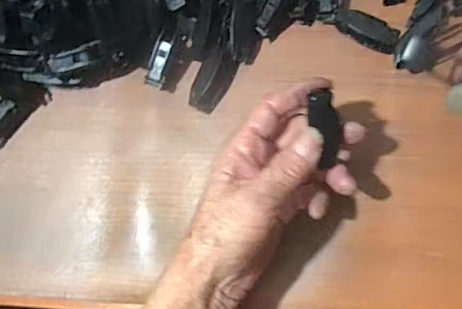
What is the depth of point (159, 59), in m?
0.360
